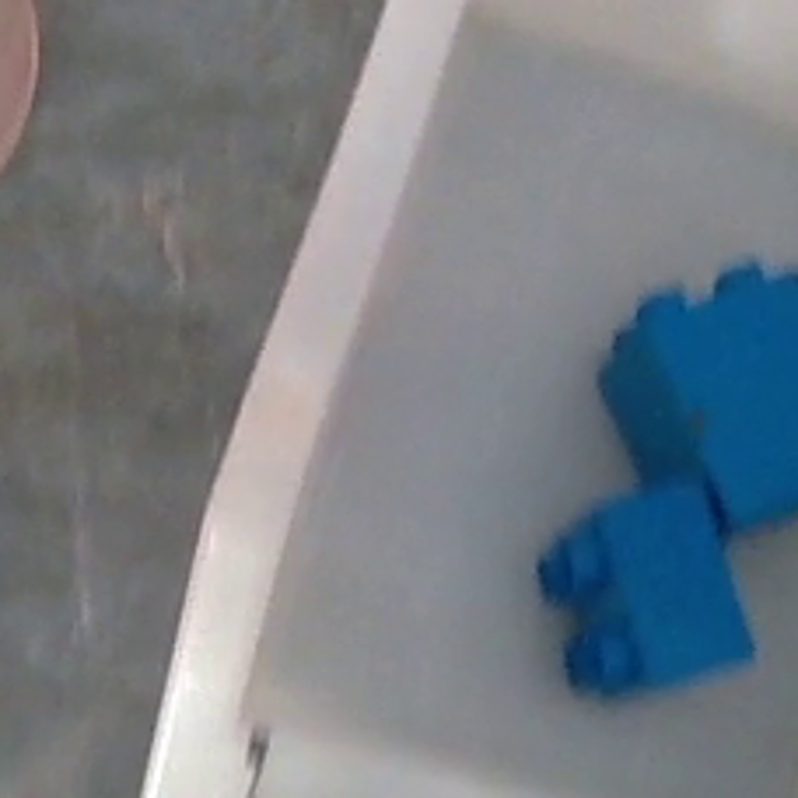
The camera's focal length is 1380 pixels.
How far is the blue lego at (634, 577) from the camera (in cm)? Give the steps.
True size ≈ 3.0 cm
Edges: (611, 502), (668, 682)
Apparent size = √((668 - 611)² + (682 - 502)²) = 189 px
Distance = focal length · true size / apparent size = 1380 · 3.0 / 189 = 21.9 cm
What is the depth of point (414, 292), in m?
0.263
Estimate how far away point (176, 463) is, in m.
0.251
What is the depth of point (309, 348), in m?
0.178
